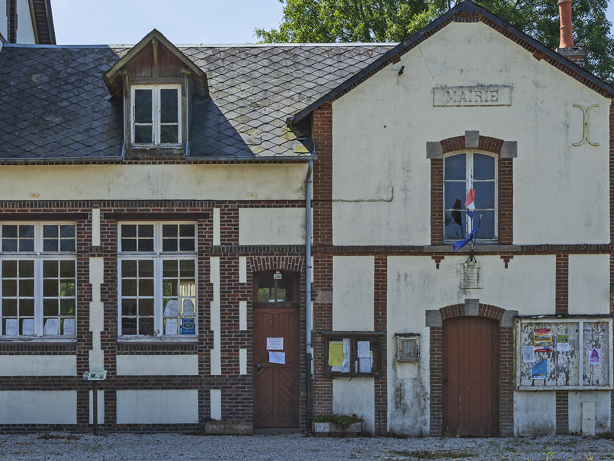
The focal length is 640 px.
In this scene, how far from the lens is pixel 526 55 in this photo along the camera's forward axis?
10897mm

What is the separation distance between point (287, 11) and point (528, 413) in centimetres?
1819

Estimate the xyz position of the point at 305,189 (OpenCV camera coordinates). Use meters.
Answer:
(-0.03, -0.69, 10.82)

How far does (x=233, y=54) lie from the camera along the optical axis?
513 inches

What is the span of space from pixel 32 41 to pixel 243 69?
21.4ft

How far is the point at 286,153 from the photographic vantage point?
1065 cm

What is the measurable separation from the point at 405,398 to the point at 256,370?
101 inches

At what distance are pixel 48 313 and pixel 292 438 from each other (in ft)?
15.3

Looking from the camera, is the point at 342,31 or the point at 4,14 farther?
the point at 342,31

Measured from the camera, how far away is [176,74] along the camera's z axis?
10952 mm

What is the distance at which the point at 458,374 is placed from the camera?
1086 cm

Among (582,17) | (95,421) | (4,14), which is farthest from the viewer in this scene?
(582,17)

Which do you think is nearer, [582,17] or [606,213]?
[606,213]

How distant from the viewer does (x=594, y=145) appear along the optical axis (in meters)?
10.8

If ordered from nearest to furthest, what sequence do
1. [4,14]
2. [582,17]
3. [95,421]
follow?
1. [95,421]
2. [4,14]
3. [582,17]

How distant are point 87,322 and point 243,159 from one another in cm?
381

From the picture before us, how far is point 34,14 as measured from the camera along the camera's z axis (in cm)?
1583

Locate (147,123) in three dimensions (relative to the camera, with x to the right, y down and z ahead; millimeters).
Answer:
(-2726, -1829, 10954)

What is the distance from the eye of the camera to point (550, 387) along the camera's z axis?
10641 mm

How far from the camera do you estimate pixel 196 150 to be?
1089cm

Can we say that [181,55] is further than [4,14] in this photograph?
No

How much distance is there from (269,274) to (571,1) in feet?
25.4

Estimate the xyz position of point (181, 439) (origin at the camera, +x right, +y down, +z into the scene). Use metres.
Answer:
(-2.02, 3.35, 10.26)
